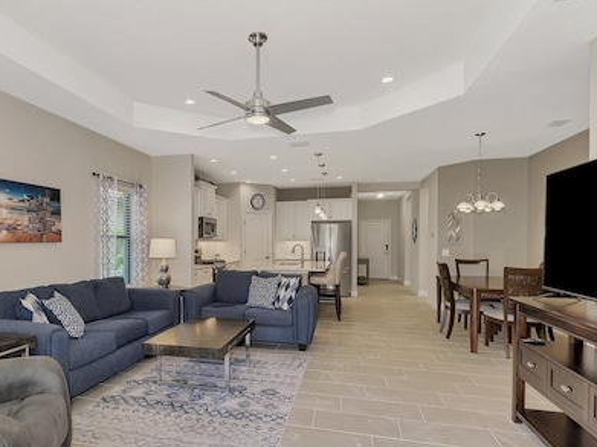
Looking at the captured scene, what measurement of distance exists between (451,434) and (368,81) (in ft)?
10.7

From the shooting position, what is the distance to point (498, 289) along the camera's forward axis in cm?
530

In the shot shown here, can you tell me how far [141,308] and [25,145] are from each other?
2.34 metres

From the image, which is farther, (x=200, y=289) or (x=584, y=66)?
(x=200, y=289)

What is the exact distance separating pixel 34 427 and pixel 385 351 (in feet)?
13.5

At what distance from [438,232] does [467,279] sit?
232cm

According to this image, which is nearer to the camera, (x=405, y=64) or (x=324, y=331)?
(x=405, y=64)

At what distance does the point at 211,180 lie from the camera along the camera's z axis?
9111 millimetres

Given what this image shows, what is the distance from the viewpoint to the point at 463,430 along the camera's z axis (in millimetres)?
3012

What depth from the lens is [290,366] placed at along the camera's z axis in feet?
13.9

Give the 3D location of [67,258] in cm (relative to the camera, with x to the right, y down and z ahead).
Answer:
(-270, 41, 437)

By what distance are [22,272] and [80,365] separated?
1324 millimetres

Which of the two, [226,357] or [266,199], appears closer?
[226,357]

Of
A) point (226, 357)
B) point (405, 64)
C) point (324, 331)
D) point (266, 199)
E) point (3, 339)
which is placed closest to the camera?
point (3, 339)

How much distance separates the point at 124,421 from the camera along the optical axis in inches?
108

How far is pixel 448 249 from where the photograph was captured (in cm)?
818

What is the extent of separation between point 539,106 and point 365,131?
1755 mm

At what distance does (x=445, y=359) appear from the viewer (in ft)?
15.9

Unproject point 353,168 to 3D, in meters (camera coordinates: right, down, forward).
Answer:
(0.98, -1.05, 8.13)

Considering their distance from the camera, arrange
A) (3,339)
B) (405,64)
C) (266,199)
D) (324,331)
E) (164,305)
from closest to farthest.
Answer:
(3,339) < (405,64) < (164,305) < (324,331) < (266,199)

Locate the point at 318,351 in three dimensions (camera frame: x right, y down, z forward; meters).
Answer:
(0.20, 1.53, 4.89)

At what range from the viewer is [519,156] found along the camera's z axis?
7.70 m

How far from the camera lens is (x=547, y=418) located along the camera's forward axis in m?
3.08
